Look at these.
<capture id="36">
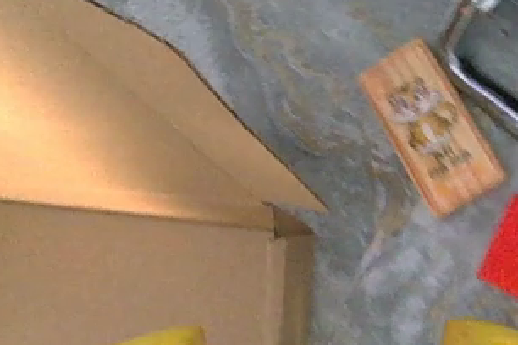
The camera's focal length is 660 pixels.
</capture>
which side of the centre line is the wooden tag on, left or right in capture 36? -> right
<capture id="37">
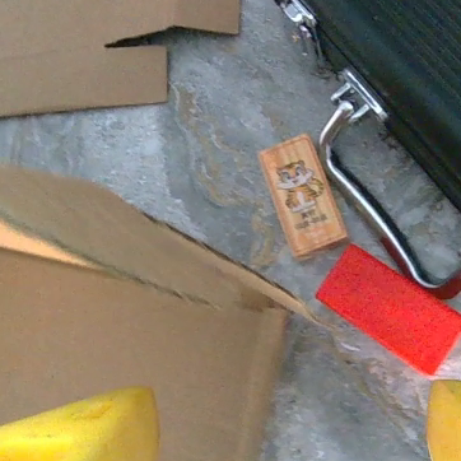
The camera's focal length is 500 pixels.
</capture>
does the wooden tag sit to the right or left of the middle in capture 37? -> right
